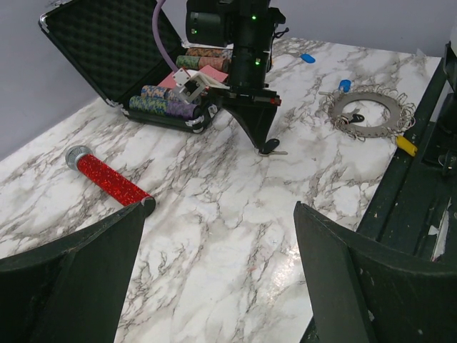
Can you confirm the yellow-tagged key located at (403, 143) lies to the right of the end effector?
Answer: Yep.
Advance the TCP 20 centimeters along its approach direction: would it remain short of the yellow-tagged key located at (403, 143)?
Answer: Yep.
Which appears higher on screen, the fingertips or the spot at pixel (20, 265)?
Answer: The fingertips.
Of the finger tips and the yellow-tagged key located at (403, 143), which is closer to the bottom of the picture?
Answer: The finger tips.
